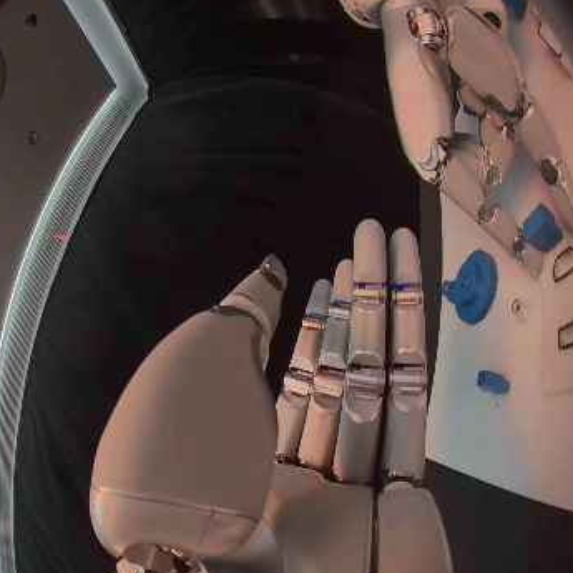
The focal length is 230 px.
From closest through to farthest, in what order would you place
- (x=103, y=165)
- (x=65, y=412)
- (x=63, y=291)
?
(x=65, y=412) → (x=63, y=291) → (x=103, y=165)

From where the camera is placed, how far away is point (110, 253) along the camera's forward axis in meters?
0.83

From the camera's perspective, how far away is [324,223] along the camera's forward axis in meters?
0.69

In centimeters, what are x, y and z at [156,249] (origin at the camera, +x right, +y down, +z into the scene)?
(-49.2, -12.8, 77.7)

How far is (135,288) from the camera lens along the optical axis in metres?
0.75

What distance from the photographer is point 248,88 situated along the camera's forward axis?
97.0 centimetres

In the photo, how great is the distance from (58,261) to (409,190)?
171.9 centimetres

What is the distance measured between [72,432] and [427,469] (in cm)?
122.8

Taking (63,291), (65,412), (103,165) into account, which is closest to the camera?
(65,412)

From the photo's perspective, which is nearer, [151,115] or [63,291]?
[63,291]

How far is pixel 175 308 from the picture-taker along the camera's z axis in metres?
0.69

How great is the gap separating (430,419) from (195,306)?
66.0cm

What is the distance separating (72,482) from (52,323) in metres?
0.71

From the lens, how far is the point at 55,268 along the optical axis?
0.86m

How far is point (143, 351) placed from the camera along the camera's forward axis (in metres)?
0.66

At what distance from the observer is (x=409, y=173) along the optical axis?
70.3 centimetres

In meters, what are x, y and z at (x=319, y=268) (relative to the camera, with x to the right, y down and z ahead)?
(0.096, -0.044, 0.657)

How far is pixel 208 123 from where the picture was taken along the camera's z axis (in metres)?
0.94

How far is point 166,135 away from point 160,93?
0.49m

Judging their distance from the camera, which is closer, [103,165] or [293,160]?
[293,160]

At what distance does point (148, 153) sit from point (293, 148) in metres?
0.76

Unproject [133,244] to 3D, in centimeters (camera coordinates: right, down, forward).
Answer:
(-63.4, -16.4, 81.0)

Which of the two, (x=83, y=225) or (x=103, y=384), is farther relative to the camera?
(x=83, y=225)
